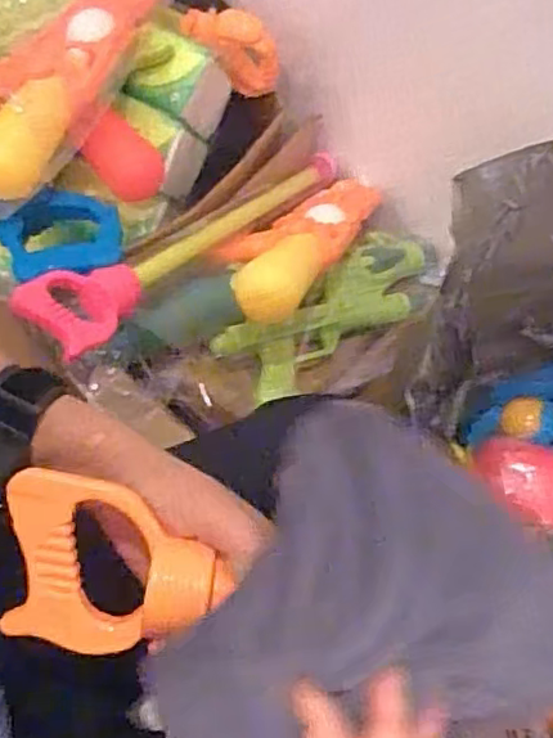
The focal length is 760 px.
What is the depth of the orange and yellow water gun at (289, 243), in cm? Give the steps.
Endpoints: (230, 286), (381, 199)
Physical span ≈ 20.7 cm
Apparent span = √((381 − 230)² + (286 − 199)²) = 174 px
Distance = focal length × physical span / apparent span = 760 × 20.7 / 174 = 90.4 cm
